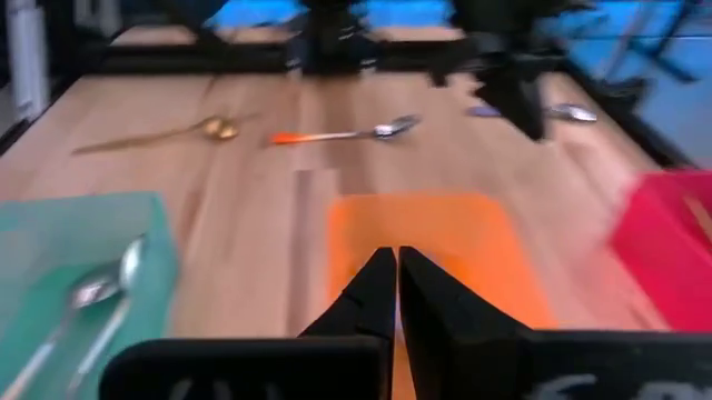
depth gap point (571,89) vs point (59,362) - 29 cm
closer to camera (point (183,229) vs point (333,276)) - Point (333,276)
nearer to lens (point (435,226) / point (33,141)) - Point (435,226)
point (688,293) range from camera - 25 cm
